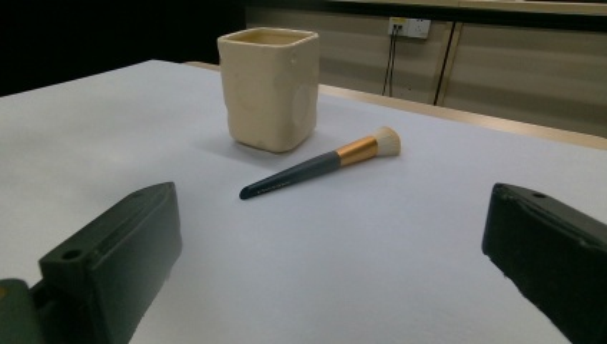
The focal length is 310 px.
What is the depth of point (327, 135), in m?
0.361
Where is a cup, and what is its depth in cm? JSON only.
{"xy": [268, 55], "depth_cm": 26.6}
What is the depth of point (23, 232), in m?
0.235
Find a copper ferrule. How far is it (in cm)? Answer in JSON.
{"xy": [360, 151], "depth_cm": 30.5}
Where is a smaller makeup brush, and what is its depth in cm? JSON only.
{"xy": [380, 145], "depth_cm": 31.3}
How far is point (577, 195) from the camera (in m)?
0.266
